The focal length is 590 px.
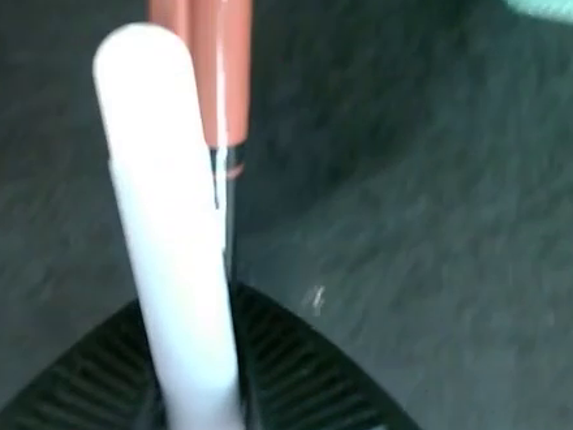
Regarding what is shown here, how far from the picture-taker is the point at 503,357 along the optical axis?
16.8cm

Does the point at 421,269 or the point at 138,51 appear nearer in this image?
the point at 138,51

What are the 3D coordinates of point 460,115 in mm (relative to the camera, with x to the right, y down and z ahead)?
(40, -23, 136)

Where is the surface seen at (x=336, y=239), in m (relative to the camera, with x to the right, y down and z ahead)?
(0.012, 0.006, 0.142)

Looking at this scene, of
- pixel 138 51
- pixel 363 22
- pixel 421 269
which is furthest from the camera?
pixel 421 269

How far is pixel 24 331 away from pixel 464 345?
114 mm

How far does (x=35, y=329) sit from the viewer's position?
5.36 inches

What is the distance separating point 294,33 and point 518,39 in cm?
5.1

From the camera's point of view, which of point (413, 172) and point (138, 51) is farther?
point (413, 172)

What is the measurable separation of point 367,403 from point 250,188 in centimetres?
5.6

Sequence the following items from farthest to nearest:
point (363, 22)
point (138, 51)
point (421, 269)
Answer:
point (421, 269), point (363, 22), point (138, 51)

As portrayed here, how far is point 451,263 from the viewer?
0.500 feet

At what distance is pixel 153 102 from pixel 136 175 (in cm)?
1.2

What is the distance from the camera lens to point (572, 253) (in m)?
0.159

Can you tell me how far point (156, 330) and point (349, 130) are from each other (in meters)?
0.061

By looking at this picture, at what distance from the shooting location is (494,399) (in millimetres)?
174

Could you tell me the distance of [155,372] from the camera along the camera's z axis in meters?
0.107

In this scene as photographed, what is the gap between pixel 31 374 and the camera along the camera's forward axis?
0.141 metres

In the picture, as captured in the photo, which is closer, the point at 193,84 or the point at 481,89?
the point at 193,84

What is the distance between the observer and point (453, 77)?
0.132 meters

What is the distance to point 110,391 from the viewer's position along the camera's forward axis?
9.5 cm

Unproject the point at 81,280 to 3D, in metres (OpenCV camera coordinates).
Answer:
(-0.047, 0.015, 0.133)

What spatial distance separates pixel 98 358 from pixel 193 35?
0.198ft
